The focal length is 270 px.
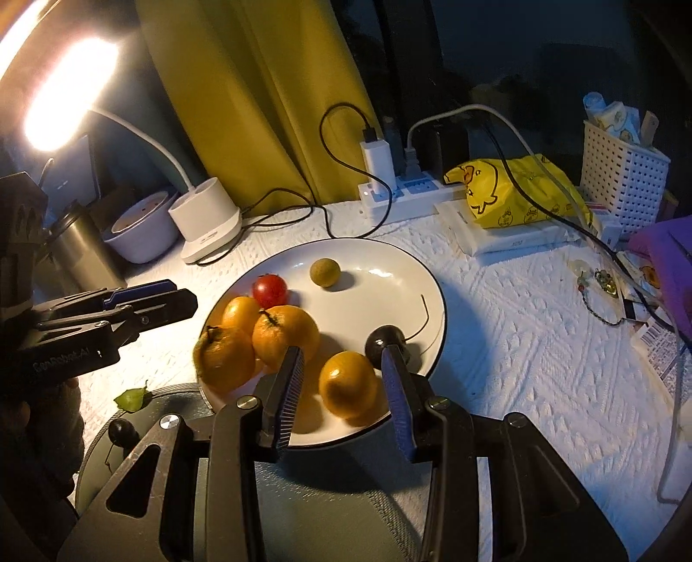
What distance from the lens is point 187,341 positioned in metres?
0.220

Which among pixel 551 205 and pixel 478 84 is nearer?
pixel 551 205

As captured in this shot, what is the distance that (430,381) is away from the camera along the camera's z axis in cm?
15.0

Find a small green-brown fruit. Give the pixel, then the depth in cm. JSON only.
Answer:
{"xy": [325, 273], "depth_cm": 21.6}

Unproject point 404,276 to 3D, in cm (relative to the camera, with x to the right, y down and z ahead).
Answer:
(4.5, -0.5, 19.4)

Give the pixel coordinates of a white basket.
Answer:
(623, 169)

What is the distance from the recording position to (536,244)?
0.200 meters

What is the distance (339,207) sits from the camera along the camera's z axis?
34.3cm

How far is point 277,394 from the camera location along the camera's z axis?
8.3cm

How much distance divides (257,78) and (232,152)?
0.365ft

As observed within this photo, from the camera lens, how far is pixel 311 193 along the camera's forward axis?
36.3cm

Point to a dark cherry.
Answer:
(121, 430)

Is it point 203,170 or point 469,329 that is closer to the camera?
point 469,329

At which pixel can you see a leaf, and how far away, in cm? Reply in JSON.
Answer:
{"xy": [130, 398], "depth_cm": 17.3}

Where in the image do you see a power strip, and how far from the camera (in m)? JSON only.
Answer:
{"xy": [402, 195], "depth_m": 0.276}

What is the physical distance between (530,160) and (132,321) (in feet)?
1.170

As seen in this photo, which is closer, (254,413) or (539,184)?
(254,413)

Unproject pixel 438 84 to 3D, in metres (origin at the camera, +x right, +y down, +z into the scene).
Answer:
(0.126, -0.260, 0.262)

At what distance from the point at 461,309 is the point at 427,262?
0.196 feet

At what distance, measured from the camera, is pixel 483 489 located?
9.3 cm

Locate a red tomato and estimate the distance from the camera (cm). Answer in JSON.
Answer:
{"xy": [270, 291], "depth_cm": 20.4}

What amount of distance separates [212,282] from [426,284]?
9.22 inches

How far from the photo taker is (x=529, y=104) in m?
0.284
